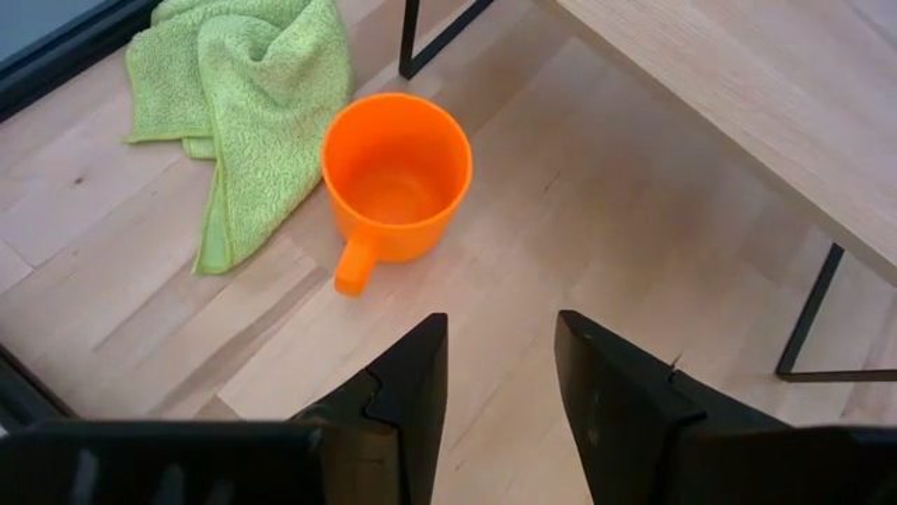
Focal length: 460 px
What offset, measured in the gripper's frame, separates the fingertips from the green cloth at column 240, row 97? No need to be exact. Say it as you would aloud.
left one hundred sixty millimetres, up fifty-two millimetres, forward two hundred thirty-eight millimetres

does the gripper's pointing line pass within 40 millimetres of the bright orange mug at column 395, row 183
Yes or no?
no

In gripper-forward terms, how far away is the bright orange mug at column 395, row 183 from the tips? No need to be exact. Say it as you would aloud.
two hundred forty-three millimetres

